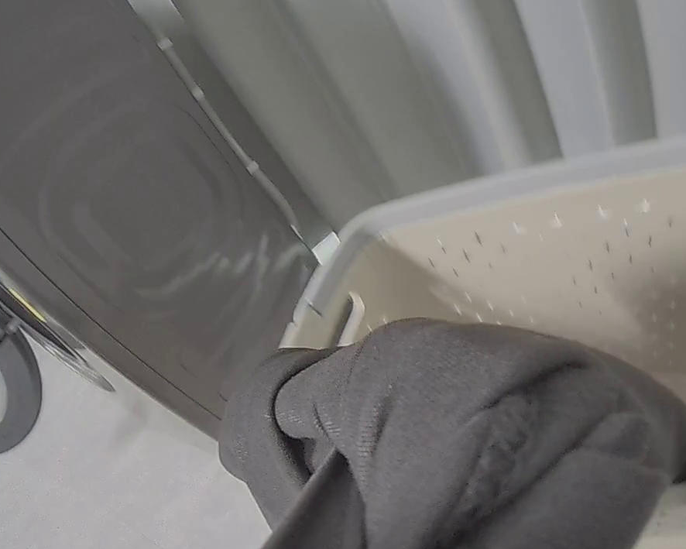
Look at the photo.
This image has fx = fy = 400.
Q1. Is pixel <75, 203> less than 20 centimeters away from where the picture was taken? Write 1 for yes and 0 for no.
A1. 0

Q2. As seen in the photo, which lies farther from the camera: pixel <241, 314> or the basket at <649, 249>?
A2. pixel <241, 314>

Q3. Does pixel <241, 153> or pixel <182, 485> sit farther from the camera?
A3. pixel <182, 485>

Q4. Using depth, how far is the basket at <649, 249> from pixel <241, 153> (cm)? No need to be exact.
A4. 62 centimeters

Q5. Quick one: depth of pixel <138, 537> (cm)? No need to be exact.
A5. 75 centimeters

